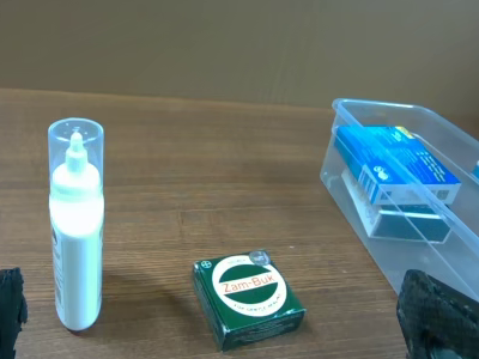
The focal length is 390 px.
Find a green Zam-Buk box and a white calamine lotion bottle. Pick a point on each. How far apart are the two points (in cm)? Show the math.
Green Zam-Buk box: at (254, 311), depth: about 26.7 cm
White calamine lotion bottle: at (76, 133), depth: about 20.6 cm
Gap across the image: about 15.7 cm
Depth gap = 26.7 - 20.6 = 6.1 cm
Distance = sqrt(gap across the image^2 + depth gap^2) = sqrt(15.7^2 + 6.1^2) = 16.8 cm
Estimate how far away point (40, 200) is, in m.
0.367
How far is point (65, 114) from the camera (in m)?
0.523
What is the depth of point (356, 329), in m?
0.295
